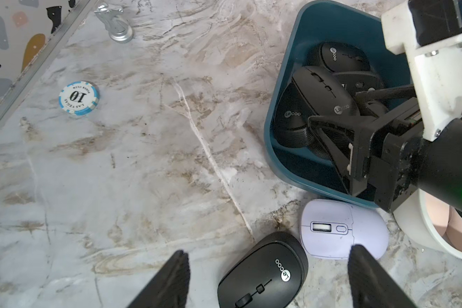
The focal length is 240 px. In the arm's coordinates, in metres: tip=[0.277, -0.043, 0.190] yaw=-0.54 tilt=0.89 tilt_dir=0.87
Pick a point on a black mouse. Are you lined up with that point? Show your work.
Black mouse: pixel (263, 282)
Spot straight below the gripper: (233, 245)
Offset right in the image: about 0.027 m
Offset up in the image: about -0.030 m
Image right, in the arm's axes = (cos(yaw), sin(yaw)) = (cos(-0.54), sin(-0.54)) = (0.858, -0.514)
Image up, in the arm's axes = (-sin(yaw), cos(yaw)) = (0.514, 0.858)
Move = offset right * image right + offset up * image up = 0.027 * (0.858, -0.514) + (-0.030) * (0.514, 0.858) = (0.008, -0.040) m
Goal = tip + move = (0.277, -0.043) + (0.008, -0.040) = (0.285, -0.083) m
Length of the move = sqrt(0.008^2 + (-0.040)^2) = 0.041 m
Lined up (within 0.02 m)? 0.041 >= 0.02, so no
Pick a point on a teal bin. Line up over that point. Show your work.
Teal bin: pixel (328, 21)
Spot straight below the gripper: (233, 245)
Offset right in the image: about 0.120 m
Offset up in the image: about 0.272 m
Image right, in the arm's axes = (cos(yaw), sin(yaw)) = (cos(-0.54), sin(-0.54)) = (0.858, -0.514)
Image up, in the arm's axes = (-sin(yaw), cos(yaw)) = (0.514, 0.858)
Move = offset right * image right + offset up * image up = 0.120 * (0.858, -0.514) + 0.272 * (0.514, 0.858) = (0.243, 0.172) m
Goal = tip + move = (0.277, -0.043) + (0.243, 0.172) = (0.520, 0.129) m
Length of the move = sqrt(0.243^2 + 0.172^2) = 0.298 m
Lined up to begin with (within 0.02 m)? 0.298 >= 0.02, so no
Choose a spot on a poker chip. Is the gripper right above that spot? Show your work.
Poker chip: pixel (78, 97)
Spot straight below the gripper: (233, 245)
Offset right in the image: about -0.192 m
Offset up in the image: about 0.152 m
Image right, in the arm's axes = (cos(yaw), sin(yaw)) = (cos(-0.54), sin(-0.54)) = (0.858, -0.514)
Image up, in the arm's axes = (-sin(yaw), cos(yaw)) = (0.514, 0.858)
Move = offset right * image right + offset up * image up = -0.192 * (0.858, -0.514) + 0.152 * (0.514, 0.858) = (-0.087, 0.229) m
Goal = tip + move = (0.277, -0.043) + (-0.087, 0.229) = (0.190, 0.186) m
Length of the move = sqrt((-0.087)^2 + 0.229^2) = 0.245 m
Lined up (within 0.02 m)? 0.245 >= 0.02, so no
